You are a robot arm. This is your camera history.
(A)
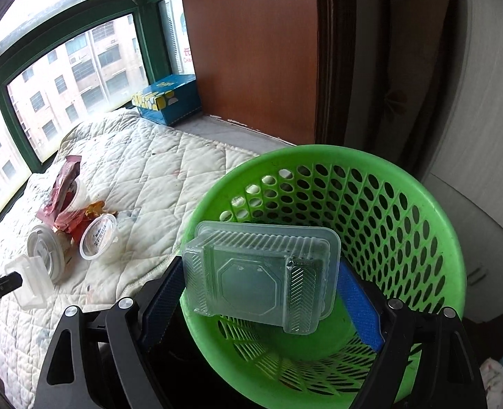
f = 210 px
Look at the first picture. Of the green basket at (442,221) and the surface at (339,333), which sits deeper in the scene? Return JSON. {"result": "surface at (339,333)"}
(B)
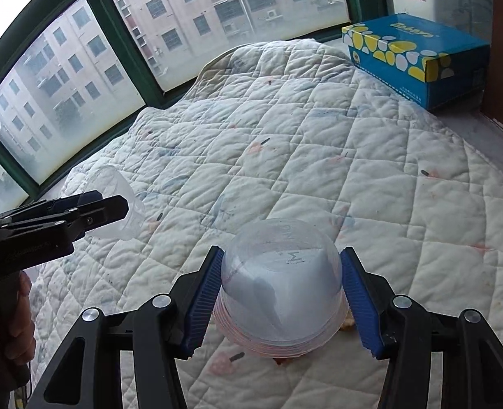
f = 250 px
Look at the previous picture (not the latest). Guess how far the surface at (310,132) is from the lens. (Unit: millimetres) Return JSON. {"result_mm": 302}
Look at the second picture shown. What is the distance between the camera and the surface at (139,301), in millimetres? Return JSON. {"result_mm": 266}
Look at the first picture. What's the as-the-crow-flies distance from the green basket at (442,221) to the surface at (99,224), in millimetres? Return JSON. {"result_mm": 416}
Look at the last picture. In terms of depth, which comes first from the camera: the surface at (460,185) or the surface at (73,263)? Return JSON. {"result": "surface at (460,185)"}
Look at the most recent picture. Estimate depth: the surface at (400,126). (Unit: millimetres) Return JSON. {"result_mm": 270}
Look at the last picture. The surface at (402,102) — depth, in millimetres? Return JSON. {"result_mm": 289}
